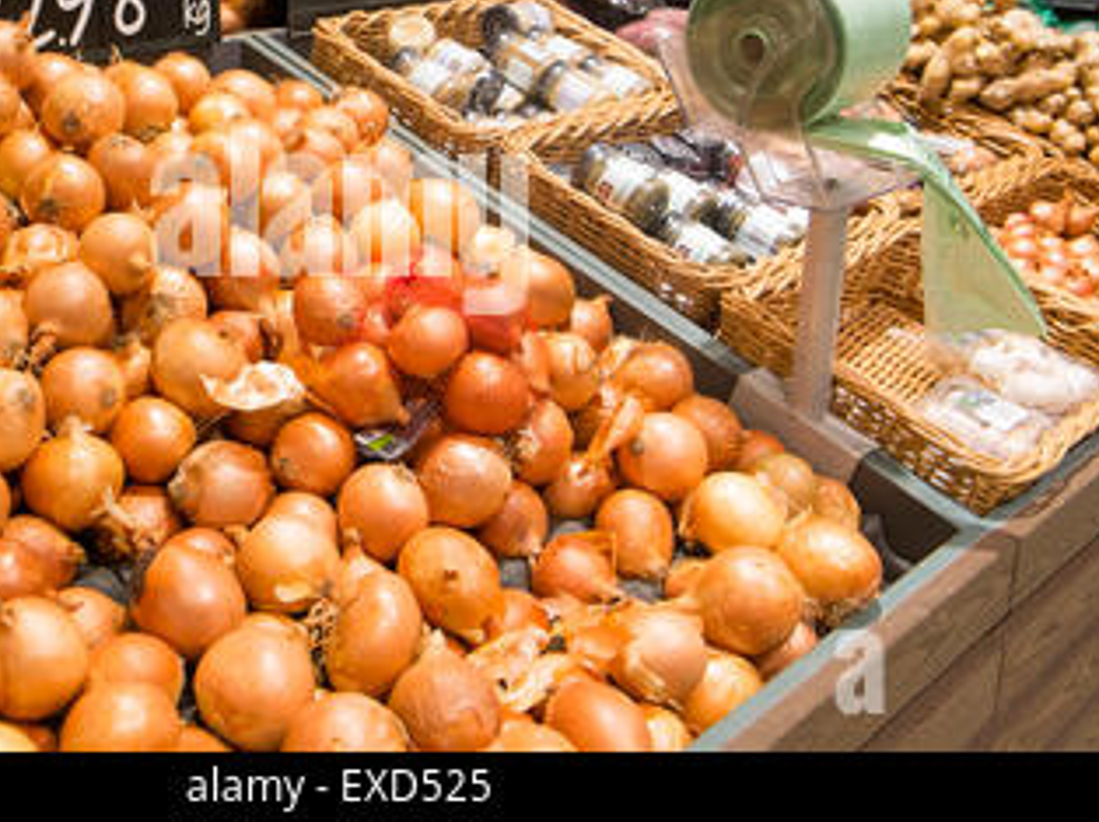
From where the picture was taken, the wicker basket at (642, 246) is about 1.76 meters away.
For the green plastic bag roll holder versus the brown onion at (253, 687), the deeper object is the green plastic bag roll holder.
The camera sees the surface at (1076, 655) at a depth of 1.68 meters.
